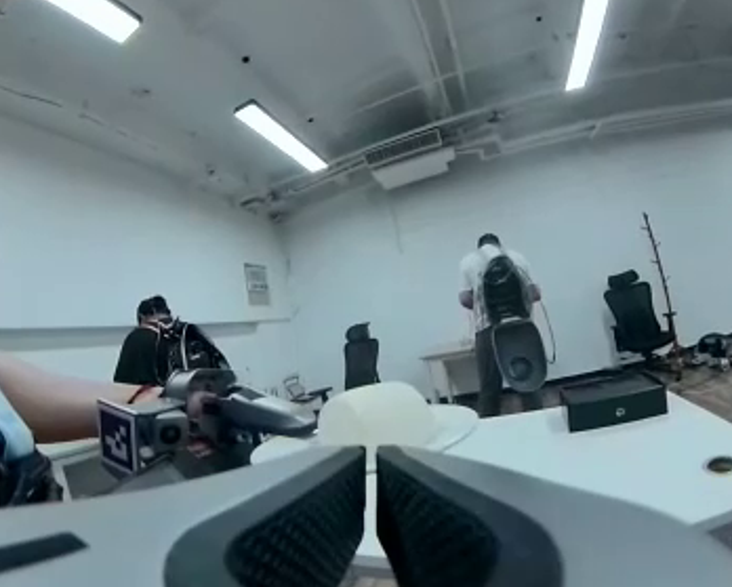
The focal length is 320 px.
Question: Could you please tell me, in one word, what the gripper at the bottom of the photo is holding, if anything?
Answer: Nothing

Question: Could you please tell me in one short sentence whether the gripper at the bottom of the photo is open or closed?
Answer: The gripper is closed, or very nearly so.

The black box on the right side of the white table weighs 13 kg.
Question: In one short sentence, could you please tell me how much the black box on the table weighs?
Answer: The black box weighs 13 kg.

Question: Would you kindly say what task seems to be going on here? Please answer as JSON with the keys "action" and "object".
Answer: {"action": "reach for or handle", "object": "pale, brimmed, hat-like item on the table"}

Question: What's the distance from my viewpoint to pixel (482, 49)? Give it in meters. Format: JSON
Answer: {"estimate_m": 2.5}

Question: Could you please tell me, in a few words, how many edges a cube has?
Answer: Twelve edges

